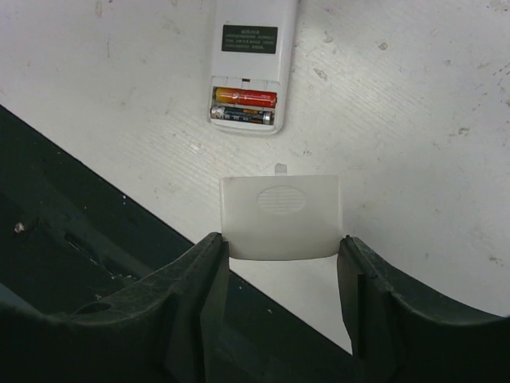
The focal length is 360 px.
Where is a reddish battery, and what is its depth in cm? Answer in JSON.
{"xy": [228, 96], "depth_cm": 24.3}
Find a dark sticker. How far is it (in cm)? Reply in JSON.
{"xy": [245, 38], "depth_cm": 23.2}
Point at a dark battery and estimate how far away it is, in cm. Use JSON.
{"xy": [243, 114], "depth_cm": 24.4}
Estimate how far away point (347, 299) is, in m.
0.12
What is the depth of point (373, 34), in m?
0.24
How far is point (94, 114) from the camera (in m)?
0.28
